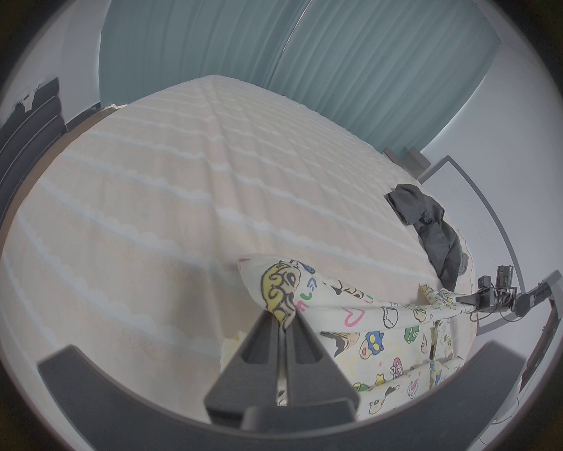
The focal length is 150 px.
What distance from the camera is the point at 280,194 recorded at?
0.249 meters

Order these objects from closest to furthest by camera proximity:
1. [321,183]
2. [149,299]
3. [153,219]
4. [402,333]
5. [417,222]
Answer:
1. [149,299]
2. [153,219]
3. [402,333]
4. [321,183]
5. [417,222]

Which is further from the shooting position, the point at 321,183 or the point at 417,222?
the point at 417,222

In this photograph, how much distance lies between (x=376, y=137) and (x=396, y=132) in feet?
0.765

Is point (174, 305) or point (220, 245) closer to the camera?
point (174, 305)

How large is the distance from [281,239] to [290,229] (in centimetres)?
2.7

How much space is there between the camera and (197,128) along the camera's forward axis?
0.869 feet

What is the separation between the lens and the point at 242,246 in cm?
17.1

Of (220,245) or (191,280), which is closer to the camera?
(191,280)

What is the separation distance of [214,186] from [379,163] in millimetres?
894

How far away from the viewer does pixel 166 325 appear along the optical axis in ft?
0.328

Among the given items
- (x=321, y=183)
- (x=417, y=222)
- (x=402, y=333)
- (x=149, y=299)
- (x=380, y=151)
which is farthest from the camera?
(x=380, y=151)

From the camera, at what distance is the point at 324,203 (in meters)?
0.286

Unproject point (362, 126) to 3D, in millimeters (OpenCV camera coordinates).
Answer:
(737, -900, 1128)

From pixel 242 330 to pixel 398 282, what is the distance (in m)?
0.311

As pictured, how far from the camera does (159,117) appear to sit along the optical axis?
24.7cm

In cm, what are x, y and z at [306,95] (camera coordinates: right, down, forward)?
(19.5, -100.1, 94.3)

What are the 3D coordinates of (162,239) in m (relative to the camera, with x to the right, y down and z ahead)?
(-0.128, 0.015, 0.139)

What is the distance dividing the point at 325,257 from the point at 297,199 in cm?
11.0

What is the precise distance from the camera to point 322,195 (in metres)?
0.299

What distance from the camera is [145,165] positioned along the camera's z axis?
17.4 centimetres

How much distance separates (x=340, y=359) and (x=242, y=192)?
0.841ft

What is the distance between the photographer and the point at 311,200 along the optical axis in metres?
0.276
